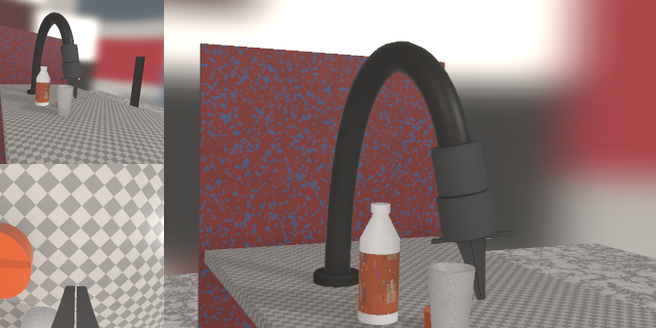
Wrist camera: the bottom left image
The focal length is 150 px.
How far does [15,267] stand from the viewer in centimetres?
10.4

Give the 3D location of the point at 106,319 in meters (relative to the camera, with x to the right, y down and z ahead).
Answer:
(0.032, 0.094, 0.181)

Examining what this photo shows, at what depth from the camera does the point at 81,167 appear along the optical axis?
11.6 centimetres

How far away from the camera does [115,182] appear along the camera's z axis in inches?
4.96

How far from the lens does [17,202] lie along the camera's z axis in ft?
0.376

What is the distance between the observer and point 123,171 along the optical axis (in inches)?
4.89

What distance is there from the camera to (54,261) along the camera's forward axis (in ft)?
0.456

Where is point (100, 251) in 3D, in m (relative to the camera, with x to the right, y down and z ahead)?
(0.017, 0.005, 0.145)

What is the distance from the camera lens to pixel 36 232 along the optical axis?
127 millimetres

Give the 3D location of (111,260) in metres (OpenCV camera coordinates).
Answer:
(0.030, 0.014, 0.152)

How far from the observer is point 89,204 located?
12.8 centimetres

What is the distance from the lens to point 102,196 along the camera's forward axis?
128mm
